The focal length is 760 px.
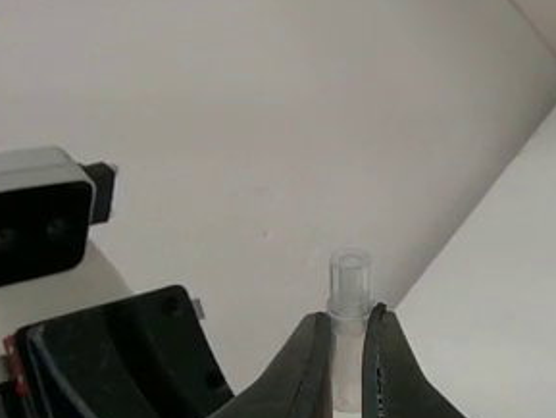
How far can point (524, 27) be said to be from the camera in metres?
1.001

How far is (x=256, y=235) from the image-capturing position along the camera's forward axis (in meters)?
0.881

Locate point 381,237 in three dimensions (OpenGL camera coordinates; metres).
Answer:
(0.129, -0.036, -0.929)

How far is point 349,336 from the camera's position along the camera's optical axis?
0.422 ft

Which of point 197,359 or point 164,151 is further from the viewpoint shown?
point 164,151

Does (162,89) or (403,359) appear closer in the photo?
(403,359)

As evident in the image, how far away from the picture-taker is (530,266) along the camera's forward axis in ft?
2.466

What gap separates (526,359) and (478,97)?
43.0 centimetres

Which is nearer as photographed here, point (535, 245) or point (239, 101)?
point (535, 245)

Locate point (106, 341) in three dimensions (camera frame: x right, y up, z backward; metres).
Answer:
(-0.055, -0.044, -0.257)

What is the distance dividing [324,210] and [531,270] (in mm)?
264

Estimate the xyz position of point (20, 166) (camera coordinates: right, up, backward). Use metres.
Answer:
(-0.085, 0.014, -0.266)

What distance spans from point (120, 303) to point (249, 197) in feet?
2.004

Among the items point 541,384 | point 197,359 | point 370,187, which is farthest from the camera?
point 370,187

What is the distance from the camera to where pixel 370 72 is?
3.049 feet

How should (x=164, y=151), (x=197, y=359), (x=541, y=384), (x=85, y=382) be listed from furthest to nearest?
1. (x=164, y=151)
2. (x=541, y=384)
3. (x=197, y=359)
4. (x=85, y=382)

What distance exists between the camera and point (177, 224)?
2.806 ft

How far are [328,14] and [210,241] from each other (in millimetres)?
304

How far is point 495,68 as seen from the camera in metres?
0.986

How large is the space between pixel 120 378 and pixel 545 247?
0.603 meters

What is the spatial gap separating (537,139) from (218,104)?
40.2 centimetres

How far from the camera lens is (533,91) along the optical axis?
1003 mm

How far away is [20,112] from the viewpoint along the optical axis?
81.0cm
